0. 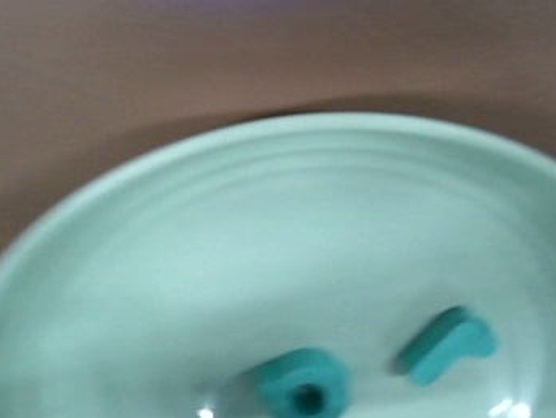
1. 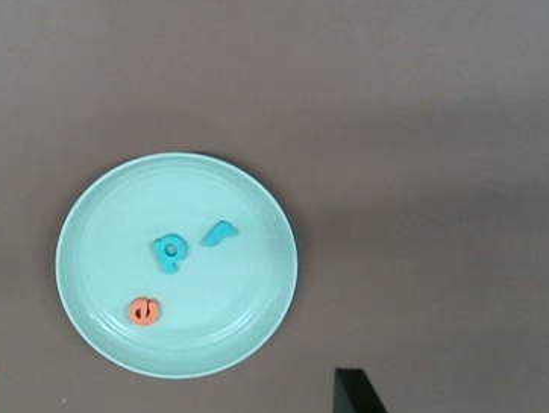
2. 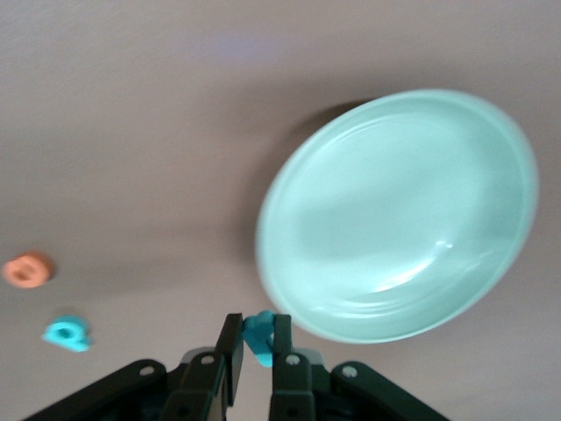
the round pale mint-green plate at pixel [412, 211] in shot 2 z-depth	25.7 centimetres
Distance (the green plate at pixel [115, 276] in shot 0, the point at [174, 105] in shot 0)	4.7 centimetres
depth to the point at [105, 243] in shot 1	48.8 centimetres
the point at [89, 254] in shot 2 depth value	24.4 centimetres
